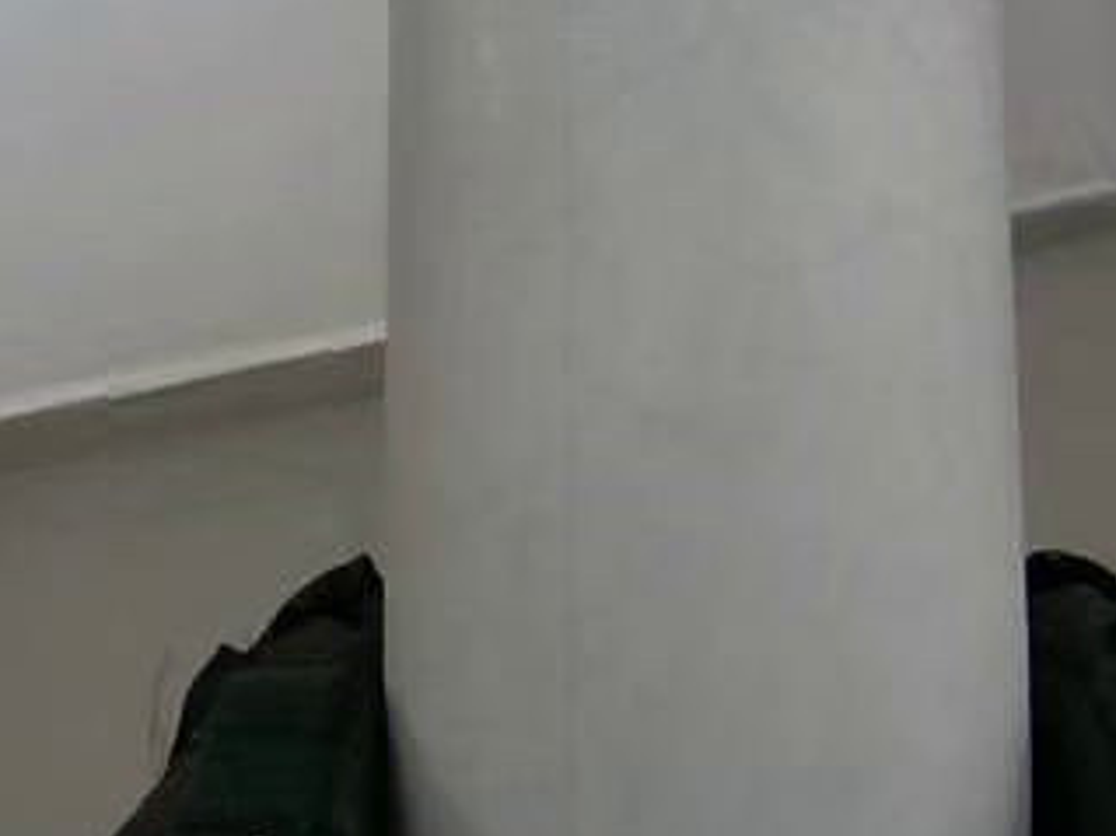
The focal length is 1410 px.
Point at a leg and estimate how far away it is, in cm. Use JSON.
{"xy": [697, 449], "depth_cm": 6.8}
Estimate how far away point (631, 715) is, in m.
0.068
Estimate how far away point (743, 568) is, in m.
0.068
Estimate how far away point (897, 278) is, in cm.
7.0
